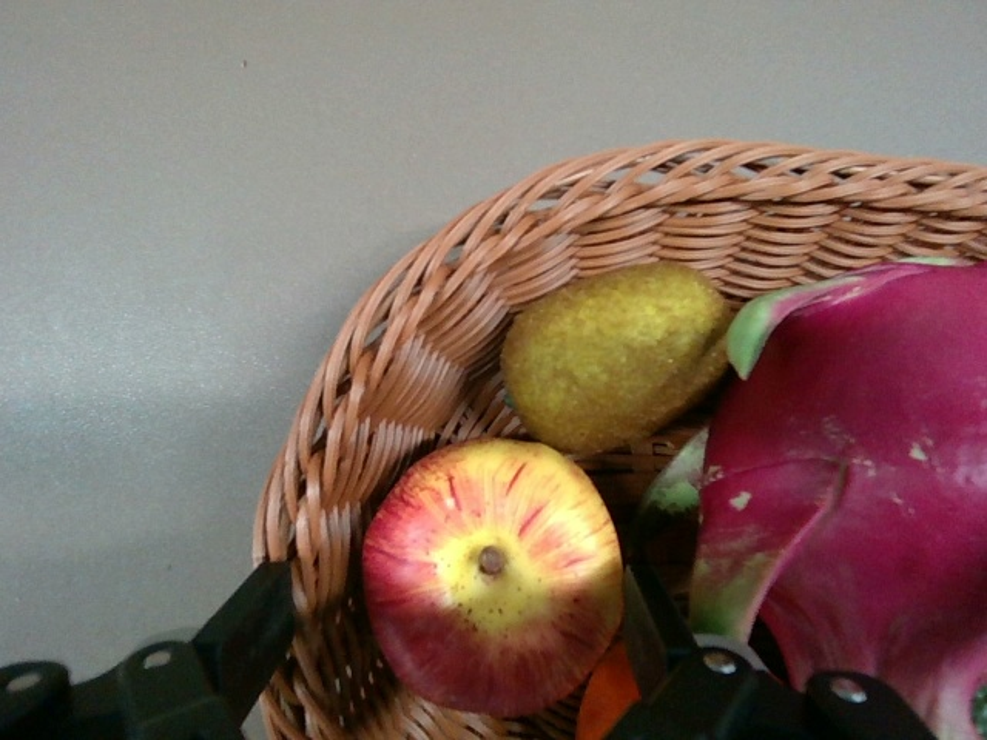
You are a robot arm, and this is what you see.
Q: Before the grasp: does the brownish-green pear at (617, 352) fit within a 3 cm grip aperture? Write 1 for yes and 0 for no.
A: 0
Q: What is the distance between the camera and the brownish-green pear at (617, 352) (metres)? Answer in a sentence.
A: The estimated depth of the brownish-green pear at (617, 352) from the camera is 0.156 m.
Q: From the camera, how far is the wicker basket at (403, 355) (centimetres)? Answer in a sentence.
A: Along the camera's viewing axis, the wicker basket at (403, 355) is 15.6 cm out.
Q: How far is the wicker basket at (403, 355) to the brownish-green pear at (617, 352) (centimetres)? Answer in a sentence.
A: Going straight from the wicker basket at (403, 355) to the brownish-green pear at (617, 352) covers 5.6 cm.
